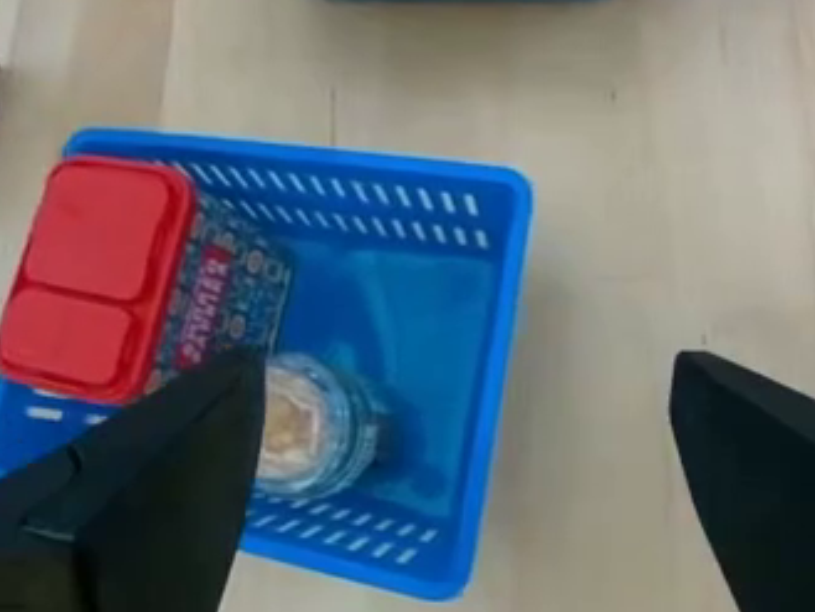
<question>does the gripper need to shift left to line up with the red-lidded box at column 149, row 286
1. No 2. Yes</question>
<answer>2. Yes</answer>
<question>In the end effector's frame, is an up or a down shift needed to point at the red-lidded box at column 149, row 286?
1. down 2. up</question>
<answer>1. down</answer>
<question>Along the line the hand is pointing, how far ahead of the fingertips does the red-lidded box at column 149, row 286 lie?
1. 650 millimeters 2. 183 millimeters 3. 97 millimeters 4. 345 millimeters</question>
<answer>3. 97 millimeters</answer>
